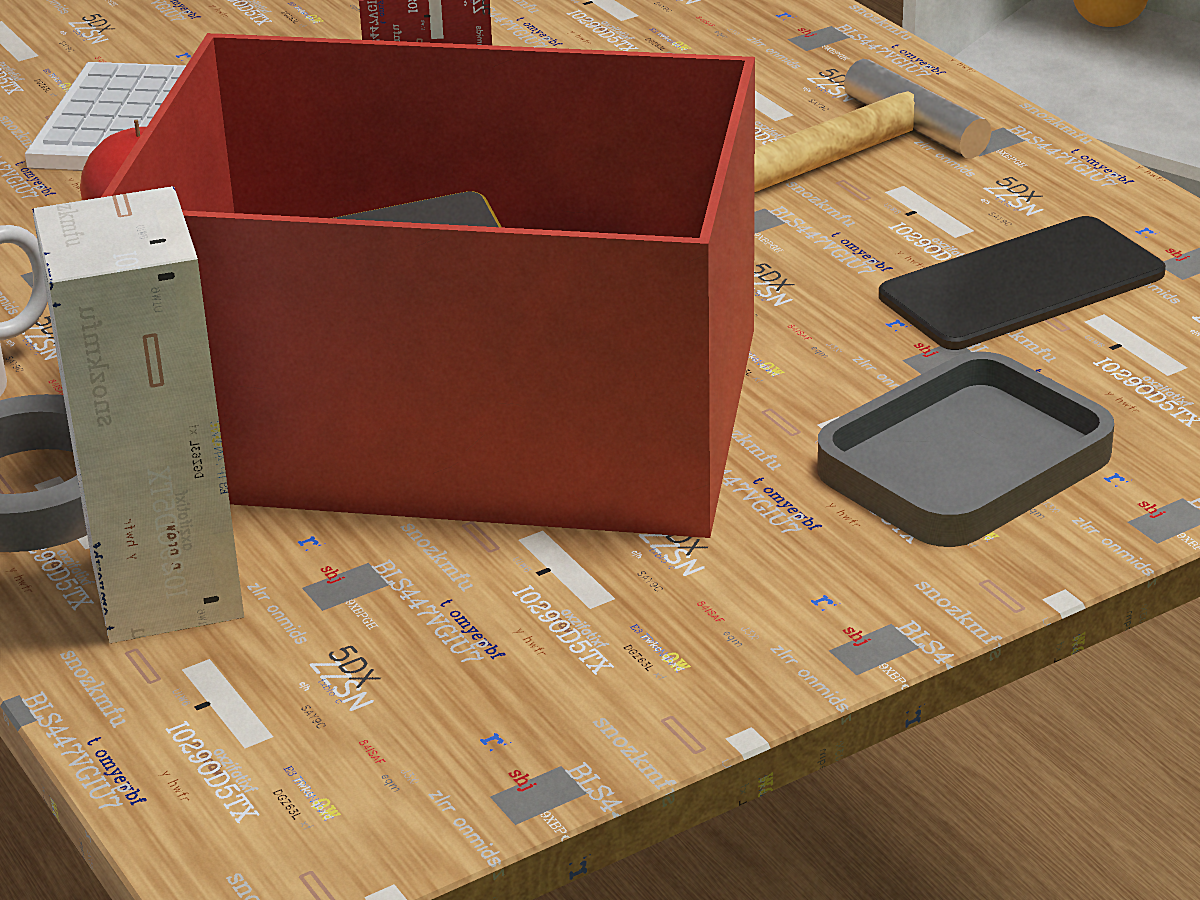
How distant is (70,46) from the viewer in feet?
6.014

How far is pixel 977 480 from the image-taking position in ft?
4.475

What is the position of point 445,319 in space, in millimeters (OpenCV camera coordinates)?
(-75, -63, 1286)

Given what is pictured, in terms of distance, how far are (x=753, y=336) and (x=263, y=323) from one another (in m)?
0.315

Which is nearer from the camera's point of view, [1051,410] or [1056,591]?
[1056,591]

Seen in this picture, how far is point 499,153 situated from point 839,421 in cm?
24.3

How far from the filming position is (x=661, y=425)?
1.300 metres

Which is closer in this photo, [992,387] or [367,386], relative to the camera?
[367,386]

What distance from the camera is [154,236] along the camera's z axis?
119.4 cm

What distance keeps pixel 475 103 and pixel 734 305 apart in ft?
0.615

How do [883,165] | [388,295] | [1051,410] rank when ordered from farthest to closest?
1. [883,165]
2. [1051,410]
3. [388,295]

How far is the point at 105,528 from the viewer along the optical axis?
4.067 ft

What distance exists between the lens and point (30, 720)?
4.037 feet

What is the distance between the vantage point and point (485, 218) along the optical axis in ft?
4.584

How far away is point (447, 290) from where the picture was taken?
1.276 meters

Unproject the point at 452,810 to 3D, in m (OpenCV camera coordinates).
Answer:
(-0.065, 0.159, 1.171)

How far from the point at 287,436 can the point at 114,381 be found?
156 millimetres
